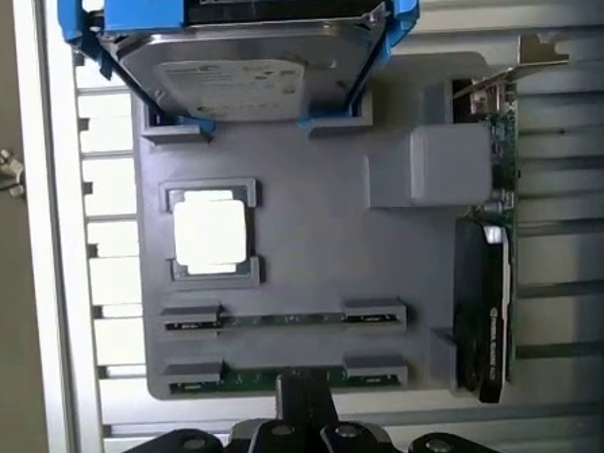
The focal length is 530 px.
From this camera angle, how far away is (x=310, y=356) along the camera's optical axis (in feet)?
1.089

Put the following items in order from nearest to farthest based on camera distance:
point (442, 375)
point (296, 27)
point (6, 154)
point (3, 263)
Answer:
point (296, 27)
point (442, 375)
point (6, 154)
point (3, 263)

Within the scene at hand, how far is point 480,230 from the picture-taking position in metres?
0.265

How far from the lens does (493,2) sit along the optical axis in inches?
13.58

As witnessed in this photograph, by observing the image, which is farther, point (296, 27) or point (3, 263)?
point (3, 263)

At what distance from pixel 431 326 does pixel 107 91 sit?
25.2cm

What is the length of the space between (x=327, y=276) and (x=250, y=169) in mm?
81

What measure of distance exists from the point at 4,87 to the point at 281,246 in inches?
41.56

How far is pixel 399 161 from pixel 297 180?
0.111 meters

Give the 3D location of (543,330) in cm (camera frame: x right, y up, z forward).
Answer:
(15.6, -6.8, 35.4)

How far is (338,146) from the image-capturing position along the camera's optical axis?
32.8cm

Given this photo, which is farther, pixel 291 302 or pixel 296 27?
pixel 291 302

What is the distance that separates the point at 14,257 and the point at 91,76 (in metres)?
0.925

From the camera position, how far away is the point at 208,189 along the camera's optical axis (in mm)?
315

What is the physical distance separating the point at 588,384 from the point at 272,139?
0.852ft

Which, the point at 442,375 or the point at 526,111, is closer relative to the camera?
the point at 442,375

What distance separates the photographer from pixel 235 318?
0.327 m

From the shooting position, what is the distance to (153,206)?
0.325 m

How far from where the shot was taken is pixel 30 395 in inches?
43.80

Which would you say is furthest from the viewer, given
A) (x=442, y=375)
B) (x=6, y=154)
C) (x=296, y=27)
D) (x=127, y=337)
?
(x=6, y=154)

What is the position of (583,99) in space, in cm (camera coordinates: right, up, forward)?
(17.6, 8.0, 34.9)

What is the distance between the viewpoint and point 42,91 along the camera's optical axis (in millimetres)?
328

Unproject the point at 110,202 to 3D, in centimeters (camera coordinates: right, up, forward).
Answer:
(-12.3, 1.6, 33.2)
